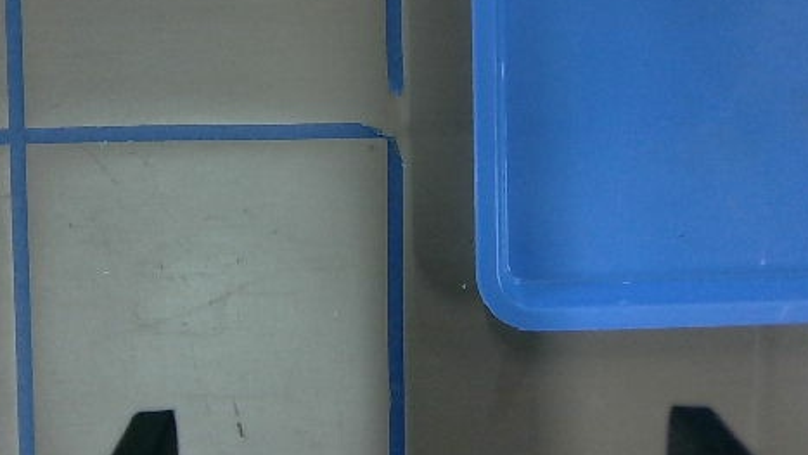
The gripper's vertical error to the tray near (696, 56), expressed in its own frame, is sixty-six millimetres up.
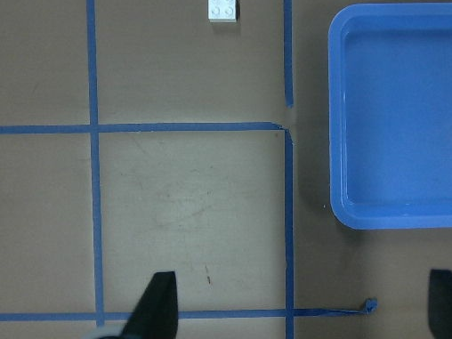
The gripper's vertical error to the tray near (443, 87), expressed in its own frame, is sixty-nine millimetres up.
